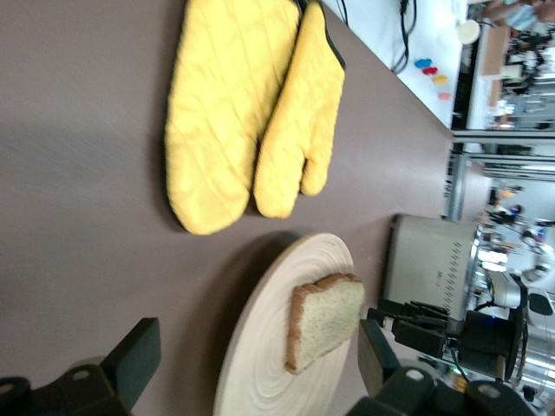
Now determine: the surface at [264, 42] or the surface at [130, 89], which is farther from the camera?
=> the surface at [264, 42]
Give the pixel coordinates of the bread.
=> [328, 321]
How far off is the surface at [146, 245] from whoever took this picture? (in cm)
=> approx. 25.3 cm
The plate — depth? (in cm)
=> approx. 38.4 cm
